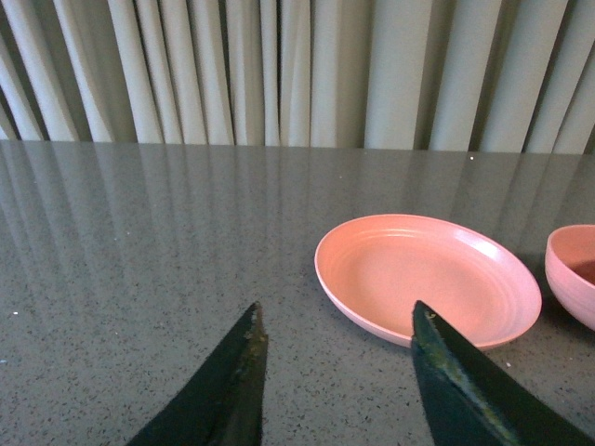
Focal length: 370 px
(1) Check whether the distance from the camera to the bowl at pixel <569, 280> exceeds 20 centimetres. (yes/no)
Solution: Yes.
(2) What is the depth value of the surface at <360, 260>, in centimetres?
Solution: About 38.5 centimetres.
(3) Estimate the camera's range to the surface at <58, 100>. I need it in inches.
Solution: About 28.0 inches.
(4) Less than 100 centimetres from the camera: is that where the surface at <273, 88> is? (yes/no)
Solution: Yes.
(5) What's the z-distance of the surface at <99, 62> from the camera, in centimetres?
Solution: About 69.4 centimetres.
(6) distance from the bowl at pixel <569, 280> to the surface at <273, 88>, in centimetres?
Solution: About 55.5 centimetres.
